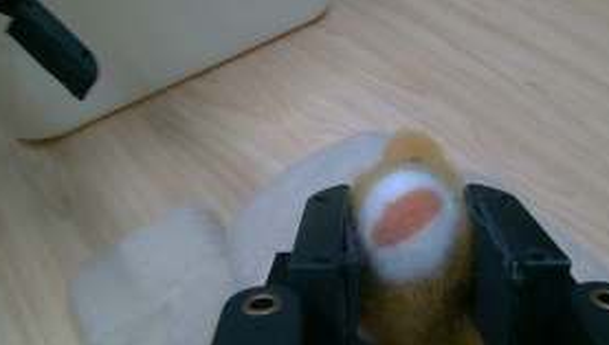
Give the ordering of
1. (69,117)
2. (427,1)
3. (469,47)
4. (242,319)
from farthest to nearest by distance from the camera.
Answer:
(427,1), (469,47), (69,117), (242,319)

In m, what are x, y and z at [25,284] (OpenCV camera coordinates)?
(-0.146, 0.060, 0.270)

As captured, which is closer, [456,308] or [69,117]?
[456,308]

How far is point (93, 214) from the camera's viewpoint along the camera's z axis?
0.296 metres

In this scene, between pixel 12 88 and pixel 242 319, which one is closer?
pixel 242 319

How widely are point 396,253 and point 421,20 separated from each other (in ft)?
1.122

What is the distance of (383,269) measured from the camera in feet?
0.282

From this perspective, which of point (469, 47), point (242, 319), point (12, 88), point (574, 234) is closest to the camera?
point (242, 319)

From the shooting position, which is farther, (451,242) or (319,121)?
(319,121)

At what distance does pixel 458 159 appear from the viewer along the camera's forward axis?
28.7cm

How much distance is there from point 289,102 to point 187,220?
120 mm

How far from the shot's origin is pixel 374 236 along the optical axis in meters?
0.088

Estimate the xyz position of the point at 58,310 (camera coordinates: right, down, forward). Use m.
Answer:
(-0.123, 0.071, 0.257)

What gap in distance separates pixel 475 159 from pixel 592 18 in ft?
0.627

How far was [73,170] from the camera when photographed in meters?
0.322

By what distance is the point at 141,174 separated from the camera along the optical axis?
0.312 meters

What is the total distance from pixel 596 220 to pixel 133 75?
30.6 cm

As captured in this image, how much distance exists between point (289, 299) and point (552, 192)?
0.798 feet

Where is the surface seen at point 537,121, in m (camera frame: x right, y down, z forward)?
(0.154, -0.034, 0.299)

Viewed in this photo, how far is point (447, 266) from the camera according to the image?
0.085 meters

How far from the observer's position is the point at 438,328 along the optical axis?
0.087 metres

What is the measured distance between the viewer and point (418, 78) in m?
0.341

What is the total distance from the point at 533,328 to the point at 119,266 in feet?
0.723
